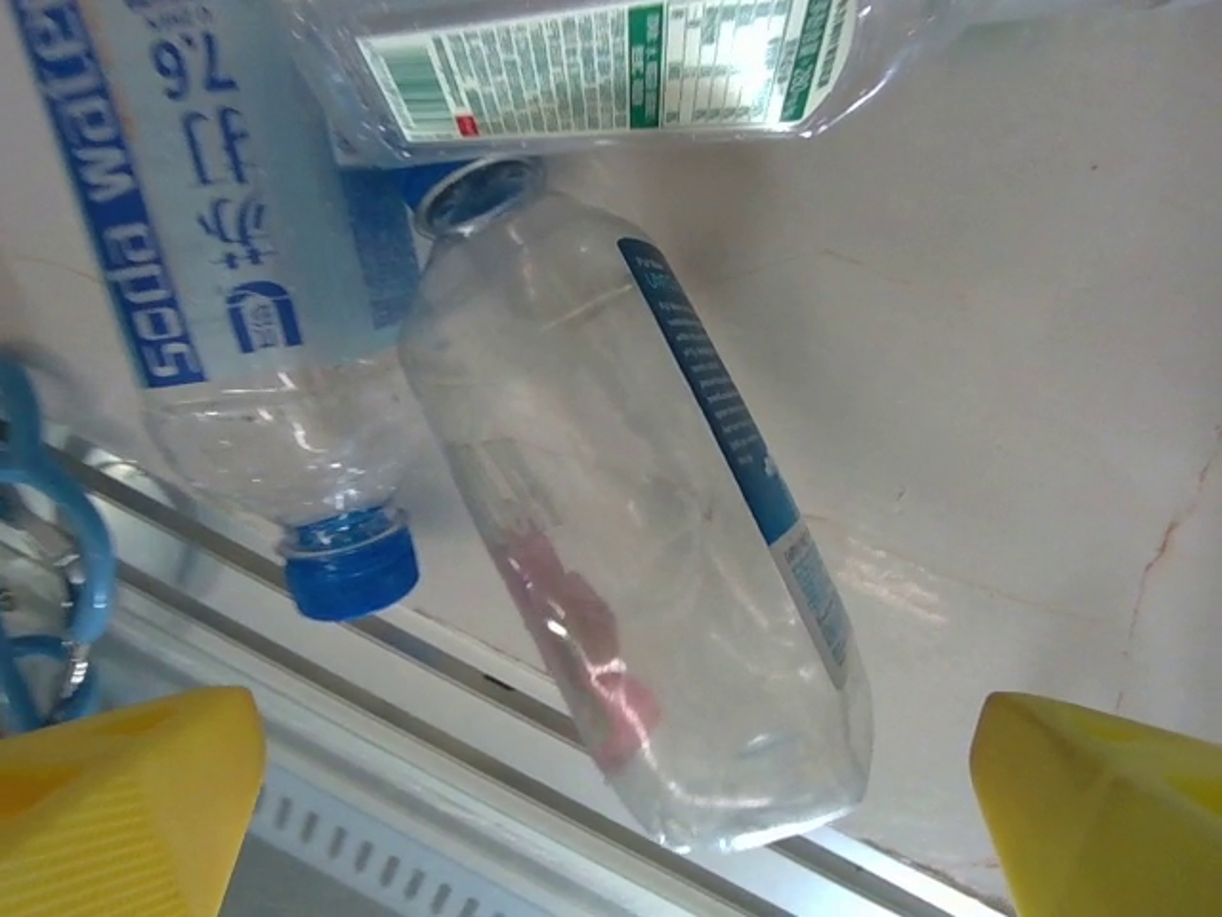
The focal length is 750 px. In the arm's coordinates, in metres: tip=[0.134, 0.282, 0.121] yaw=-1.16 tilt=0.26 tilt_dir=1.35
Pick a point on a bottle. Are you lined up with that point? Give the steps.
Bottle: pixel (642, 530)
Spot straight below the gripper: (672, 565)
Offset right in the picture ≈ -0.006 m
Offset up in the picture ≈ 0.007 m
Picture right, in the arm's axes = (cos(yaw), sin(yaw)) = (cos(-1.16), sin(-1.16)) = (0.399, -0.917)
Picture up, in the arm's axes = (-sin(yaw), cos(yaw)) = (0.917, 0.399)
Move = offset right · picture right + offset up · picture up = -0.006 · (0.399, -0.917) + 0.007 · (0.917, 0.399) = (0.004, 0.008) m
Goal = tip + move = (0.134, 0.282) + (0.004, 0.008) = (0.138, 0.290) m
Distance to move = √(0.004² + 0.008²) = 0.009 m
Lined up (within 0.02 m)? 0.009 < 0.02, so yes
